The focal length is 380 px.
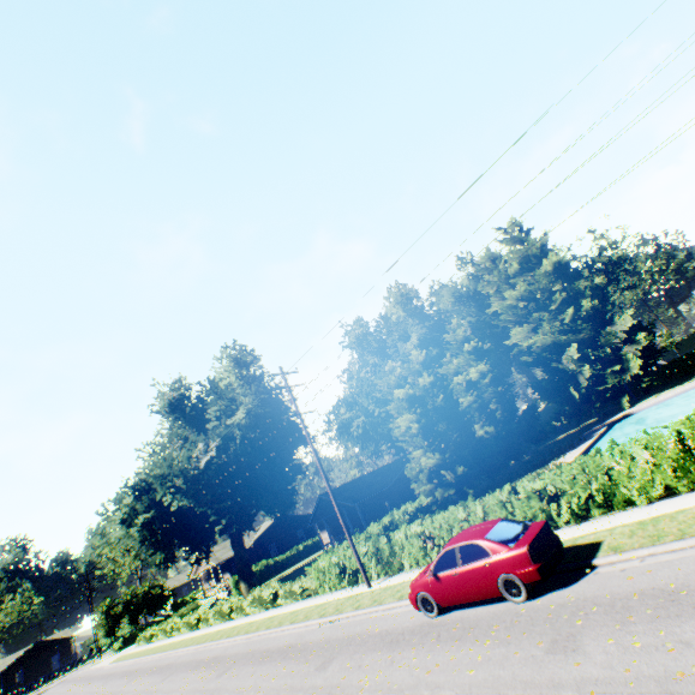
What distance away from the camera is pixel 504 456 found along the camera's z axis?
34562 mm

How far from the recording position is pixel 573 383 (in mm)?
40963

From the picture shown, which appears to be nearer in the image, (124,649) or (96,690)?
(96,690)

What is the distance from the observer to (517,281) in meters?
44.1

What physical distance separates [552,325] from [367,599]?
35818 millimetres

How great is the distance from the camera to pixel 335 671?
11.0 meters

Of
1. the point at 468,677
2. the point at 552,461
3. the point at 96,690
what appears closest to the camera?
the point at 468,677

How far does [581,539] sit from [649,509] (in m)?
2.04

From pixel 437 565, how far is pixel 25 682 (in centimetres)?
9987

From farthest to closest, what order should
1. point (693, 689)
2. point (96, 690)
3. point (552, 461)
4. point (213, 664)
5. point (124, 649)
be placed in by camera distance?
point (124, 649) > point (96, 690) > point (552, 461) > point (213, 664) > point (693, 689)

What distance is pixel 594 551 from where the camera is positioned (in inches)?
387

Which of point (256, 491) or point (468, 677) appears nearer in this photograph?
point (468, 677)

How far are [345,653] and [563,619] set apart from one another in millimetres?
7249

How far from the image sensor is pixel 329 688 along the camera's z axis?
10.2 meters

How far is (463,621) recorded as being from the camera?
10036 millimetres

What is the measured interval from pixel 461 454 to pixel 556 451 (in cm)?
930

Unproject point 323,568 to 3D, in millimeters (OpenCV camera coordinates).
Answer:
(-1352, 12692, 22391)

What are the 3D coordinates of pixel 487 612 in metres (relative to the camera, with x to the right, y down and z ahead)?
(3.58, 6.75, 9.82)

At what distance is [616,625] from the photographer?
22.2 feet

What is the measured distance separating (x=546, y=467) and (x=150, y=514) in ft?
108

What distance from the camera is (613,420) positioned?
3379 centimetres

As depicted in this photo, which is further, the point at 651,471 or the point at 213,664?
the point at 213,664

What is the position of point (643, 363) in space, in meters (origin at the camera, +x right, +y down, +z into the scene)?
(31.62, 1.71, 40.04)
